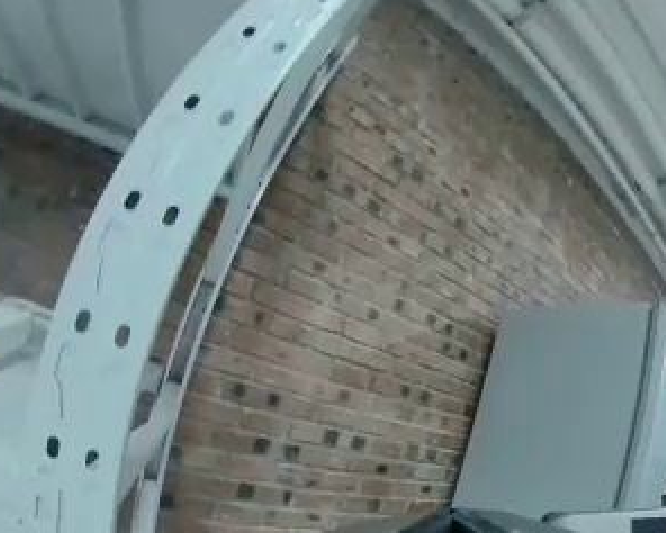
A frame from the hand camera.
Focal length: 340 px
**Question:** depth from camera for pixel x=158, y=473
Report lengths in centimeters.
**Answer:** ~62.0 centimeters

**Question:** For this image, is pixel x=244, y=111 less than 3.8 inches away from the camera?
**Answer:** Nope

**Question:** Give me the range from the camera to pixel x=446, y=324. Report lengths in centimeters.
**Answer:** ~103.8 centimeters

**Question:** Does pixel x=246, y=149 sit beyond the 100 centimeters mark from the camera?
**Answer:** Nope

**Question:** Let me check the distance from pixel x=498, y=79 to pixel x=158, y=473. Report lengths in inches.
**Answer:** ~70.1 inches

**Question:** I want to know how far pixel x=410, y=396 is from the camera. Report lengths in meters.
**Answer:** ~0.949 meters

